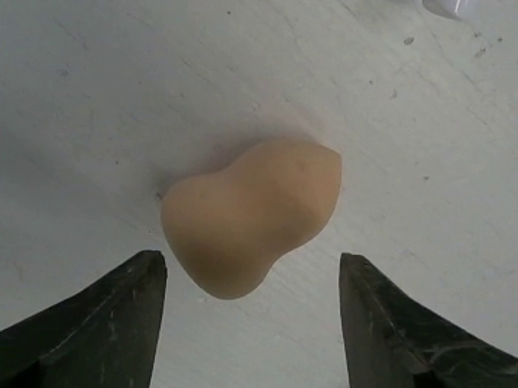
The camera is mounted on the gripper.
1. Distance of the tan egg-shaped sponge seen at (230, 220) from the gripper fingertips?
1.4 centimetres
